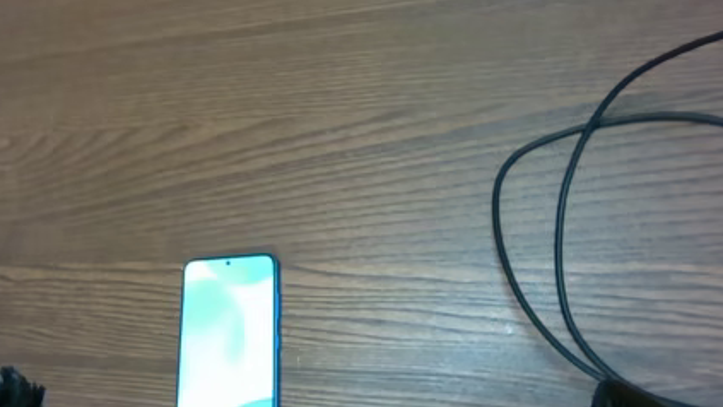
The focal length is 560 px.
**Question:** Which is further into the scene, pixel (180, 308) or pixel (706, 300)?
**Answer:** Pixel (180, 308).

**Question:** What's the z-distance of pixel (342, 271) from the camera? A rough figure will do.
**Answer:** About 40 centimeters.

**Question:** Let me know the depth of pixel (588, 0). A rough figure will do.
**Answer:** About 43 centimeters.

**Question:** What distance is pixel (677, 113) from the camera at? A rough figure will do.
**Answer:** About 39 centimeters.

